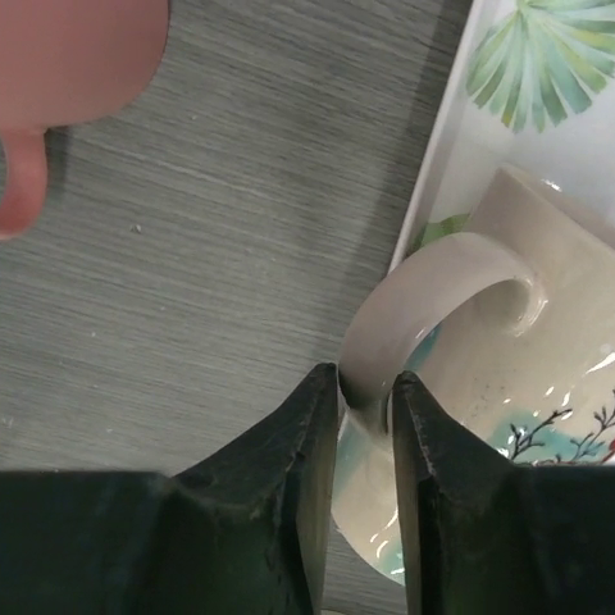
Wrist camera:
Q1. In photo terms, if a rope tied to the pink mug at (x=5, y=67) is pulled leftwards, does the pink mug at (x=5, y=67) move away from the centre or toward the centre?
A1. Away from the centre.

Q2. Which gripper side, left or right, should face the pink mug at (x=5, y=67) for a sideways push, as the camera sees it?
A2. Left.

